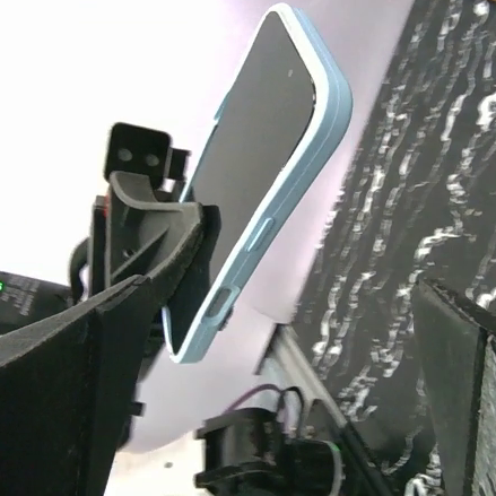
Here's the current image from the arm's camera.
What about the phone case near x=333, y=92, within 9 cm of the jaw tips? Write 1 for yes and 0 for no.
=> 1
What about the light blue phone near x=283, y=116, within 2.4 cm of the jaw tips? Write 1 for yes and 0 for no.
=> 0
